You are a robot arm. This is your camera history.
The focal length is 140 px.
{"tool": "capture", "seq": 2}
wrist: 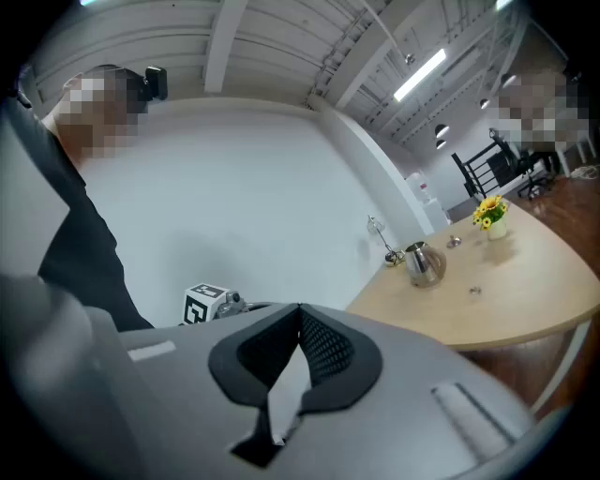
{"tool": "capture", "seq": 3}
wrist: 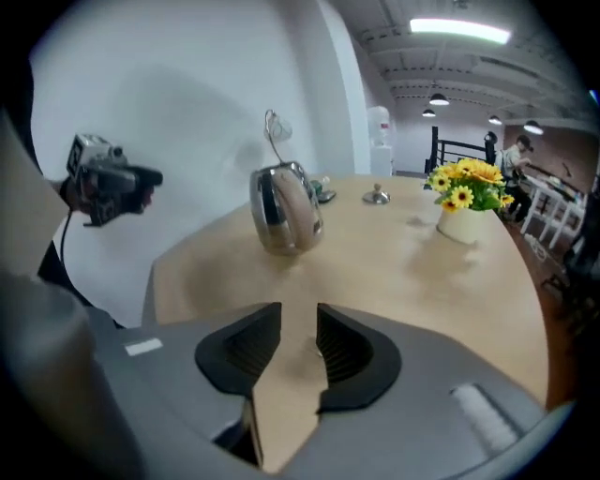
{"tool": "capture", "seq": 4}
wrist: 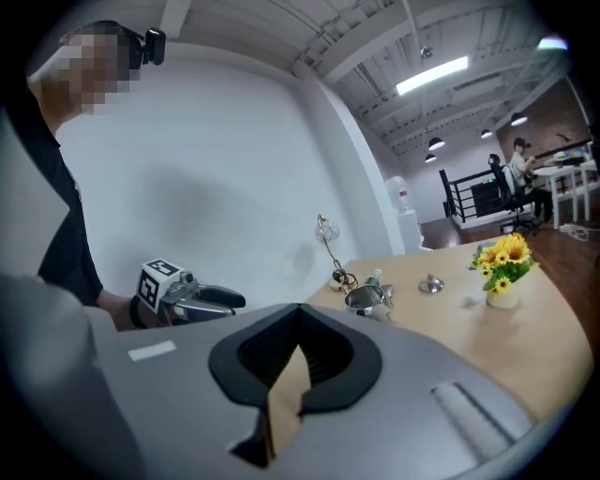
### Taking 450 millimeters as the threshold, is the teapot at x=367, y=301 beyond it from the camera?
no

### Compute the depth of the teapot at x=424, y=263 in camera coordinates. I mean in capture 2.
Roughly 476 millimeters.

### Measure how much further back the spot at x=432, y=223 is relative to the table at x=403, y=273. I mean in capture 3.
The spot at x=432, y=223 sits 79 millimeters further back.

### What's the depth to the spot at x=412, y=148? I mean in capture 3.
About 3579 millimeters.

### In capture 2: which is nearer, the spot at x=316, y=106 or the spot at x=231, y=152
Closer: the spot at x=231, y=152

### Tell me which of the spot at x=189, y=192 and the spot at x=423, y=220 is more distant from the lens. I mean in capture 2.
The more distant is the spot at x=423, y=220.

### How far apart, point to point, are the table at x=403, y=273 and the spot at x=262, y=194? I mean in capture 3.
I'd say 274 millimeters.

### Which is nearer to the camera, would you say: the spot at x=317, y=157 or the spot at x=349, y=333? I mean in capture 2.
The spot at x=349, y=333 is the nearer one.

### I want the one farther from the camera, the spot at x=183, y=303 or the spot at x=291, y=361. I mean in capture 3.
The spot at x=183, y=303 is the farther one.

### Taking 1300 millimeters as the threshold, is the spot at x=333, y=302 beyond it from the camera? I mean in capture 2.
no

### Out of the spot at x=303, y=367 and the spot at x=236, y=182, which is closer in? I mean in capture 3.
The spot at x=303, y=367 is nearer.

